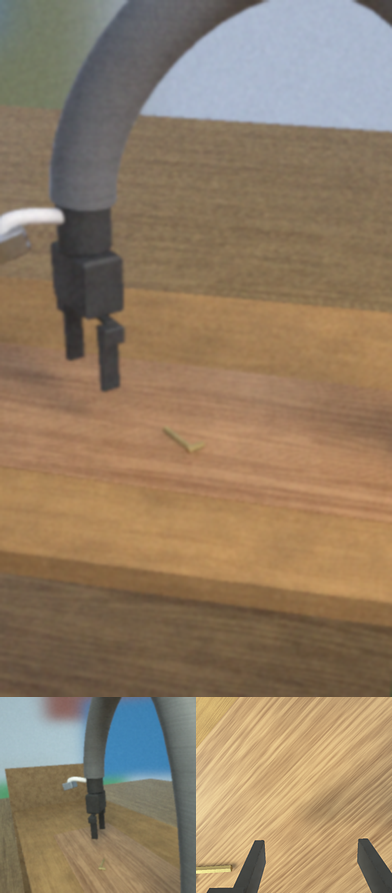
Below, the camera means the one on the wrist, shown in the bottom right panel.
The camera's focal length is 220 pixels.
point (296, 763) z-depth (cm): 20
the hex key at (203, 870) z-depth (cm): 22
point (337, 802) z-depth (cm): 20
